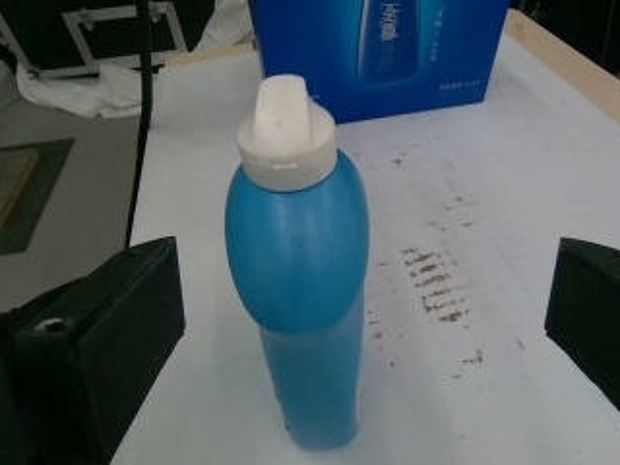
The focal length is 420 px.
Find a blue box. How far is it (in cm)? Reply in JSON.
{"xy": [392, 57], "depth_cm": 42.8}
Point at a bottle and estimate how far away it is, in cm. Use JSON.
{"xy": [295, 202], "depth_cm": 12.6}
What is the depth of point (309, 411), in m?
0.199
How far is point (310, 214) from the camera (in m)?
0.127
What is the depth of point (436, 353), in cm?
28.0
